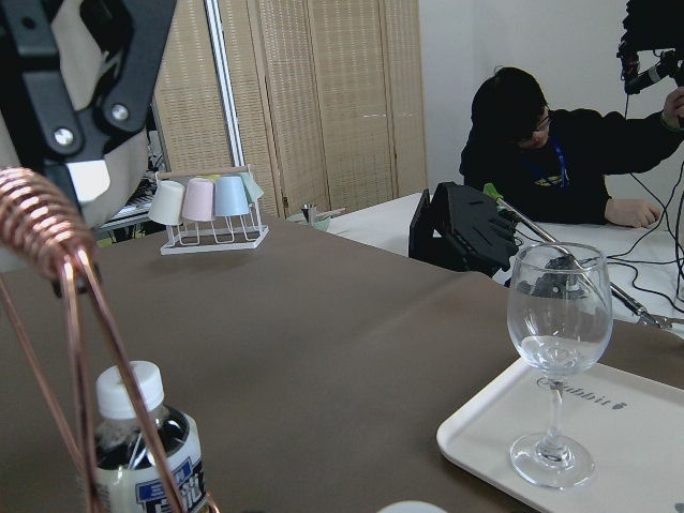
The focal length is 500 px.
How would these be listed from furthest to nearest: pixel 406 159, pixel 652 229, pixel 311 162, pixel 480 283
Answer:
pixel 406 159, pixel 311 162, pixel 652 229, pixel 480 283

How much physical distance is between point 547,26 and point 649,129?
1354mm

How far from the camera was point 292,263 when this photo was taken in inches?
39.14

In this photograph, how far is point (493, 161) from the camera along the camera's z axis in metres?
1.580

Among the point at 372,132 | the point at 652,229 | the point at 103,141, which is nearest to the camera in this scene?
the point at 103,141

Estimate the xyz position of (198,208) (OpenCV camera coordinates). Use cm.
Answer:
(-31.3, -10.6, 108.3)

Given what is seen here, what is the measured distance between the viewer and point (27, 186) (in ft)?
0.488

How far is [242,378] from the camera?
62.9cm

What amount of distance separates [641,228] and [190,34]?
155.3cm

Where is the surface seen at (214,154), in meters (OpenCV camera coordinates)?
(-0.484, -0.389, 1.890)

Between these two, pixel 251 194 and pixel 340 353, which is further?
pixel 251 194

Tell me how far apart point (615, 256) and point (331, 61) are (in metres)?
1.520

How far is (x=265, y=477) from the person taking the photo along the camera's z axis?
1.526 ft

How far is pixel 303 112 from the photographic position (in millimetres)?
2093

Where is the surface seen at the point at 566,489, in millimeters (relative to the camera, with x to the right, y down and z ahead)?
(186, 194, 411)

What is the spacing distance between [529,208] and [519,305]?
1123 mm

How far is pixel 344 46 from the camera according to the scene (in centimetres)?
220.6

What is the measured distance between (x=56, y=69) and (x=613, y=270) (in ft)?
3.633

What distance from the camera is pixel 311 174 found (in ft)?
7.161

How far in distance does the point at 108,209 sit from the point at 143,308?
1.066m

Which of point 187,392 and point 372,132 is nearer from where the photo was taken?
point 187,392

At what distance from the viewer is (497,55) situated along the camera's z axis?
273.7 cm

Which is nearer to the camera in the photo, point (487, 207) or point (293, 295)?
point (293, 295)
